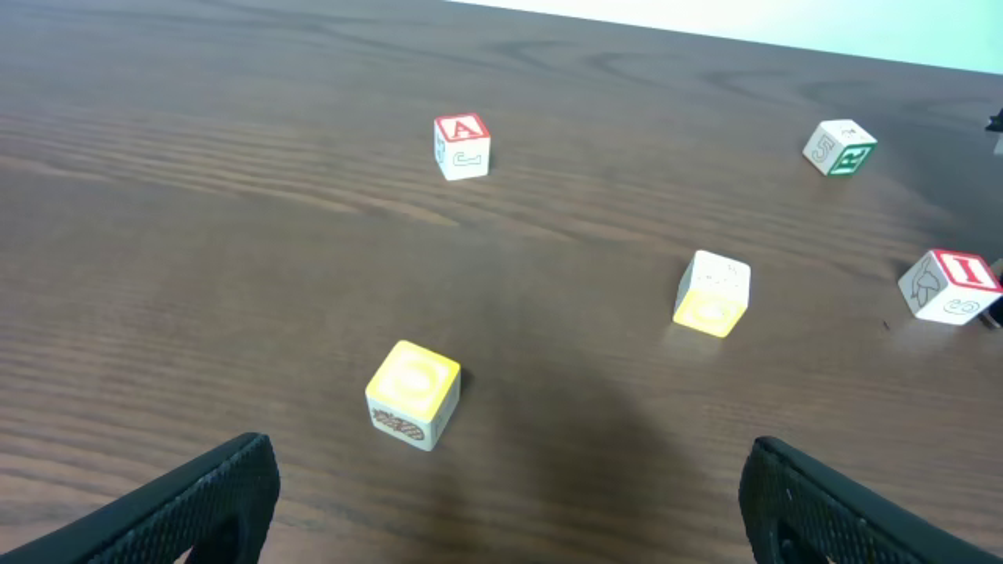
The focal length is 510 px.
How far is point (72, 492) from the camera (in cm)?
19.7
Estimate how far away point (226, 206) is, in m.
0.31
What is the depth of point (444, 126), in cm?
32.9
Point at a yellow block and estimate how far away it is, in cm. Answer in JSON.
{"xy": [416, 394], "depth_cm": 20.4}
